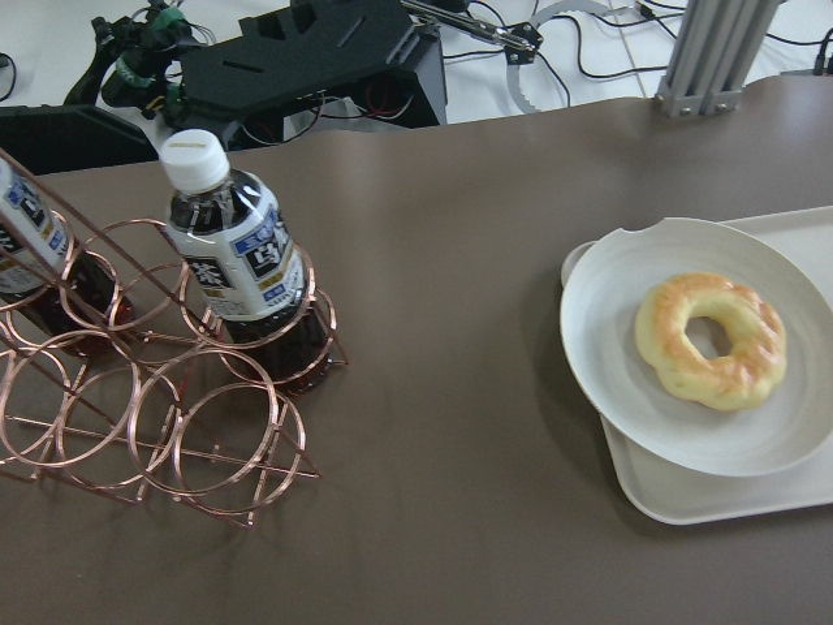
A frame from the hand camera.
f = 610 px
Checking the cap against the cup rack, the farther from the camera turns out to be the cup rack.
The true width of the cap is three centimetres.
